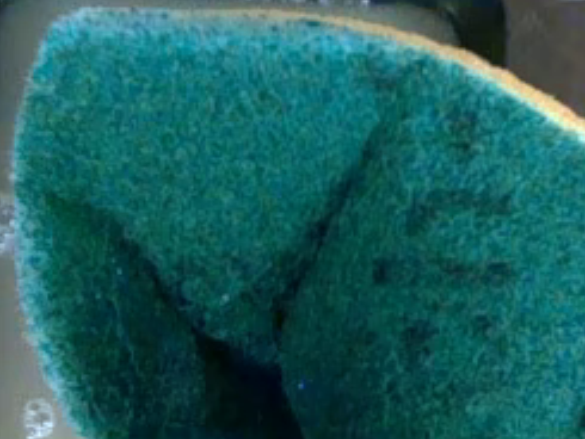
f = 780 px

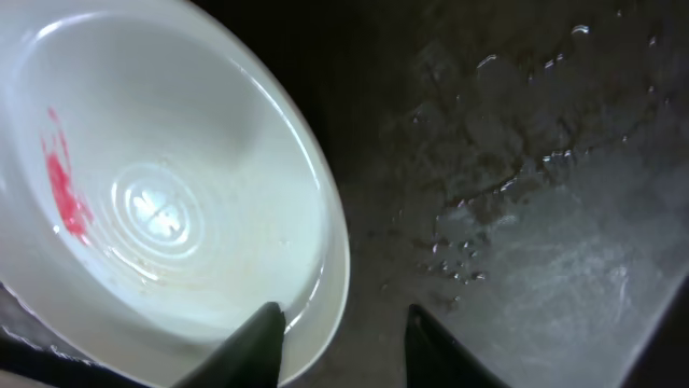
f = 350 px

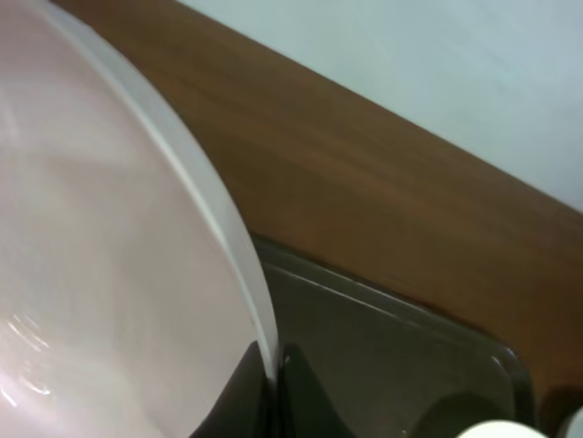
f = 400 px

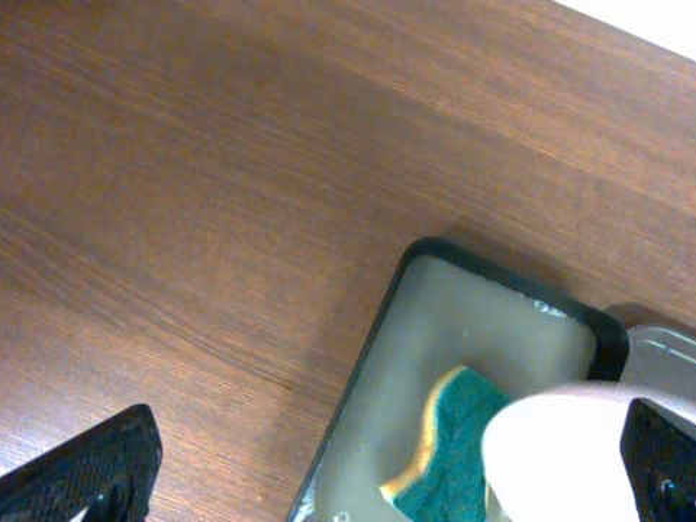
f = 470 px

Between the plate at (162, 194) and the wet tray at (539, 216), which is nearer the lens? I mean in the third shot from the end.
the wet tray
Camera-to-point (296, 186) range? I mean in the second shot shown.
about 136mm
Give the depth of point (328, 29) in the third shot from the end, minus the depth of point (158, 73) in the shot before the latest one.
-281mm
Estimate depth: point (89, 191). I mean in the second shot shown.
about 163mm
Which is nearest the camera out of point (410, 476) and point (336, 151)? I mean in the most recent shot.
point (410, 476)
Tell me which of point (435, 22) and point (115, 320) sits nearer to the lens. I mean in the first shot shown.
point (115, 320)
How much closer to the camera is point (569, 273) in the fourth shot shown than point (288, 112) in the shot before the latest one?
59mm
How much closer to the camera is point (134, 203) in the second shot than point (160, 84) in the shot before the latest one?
231mm
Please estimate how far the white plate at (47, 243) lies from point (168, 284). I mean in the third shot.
about 41mm
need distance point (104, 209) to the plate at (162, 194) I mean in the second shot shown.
about 36mm
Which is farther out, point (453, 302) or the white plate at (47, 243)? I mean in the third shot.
point (453, 302)
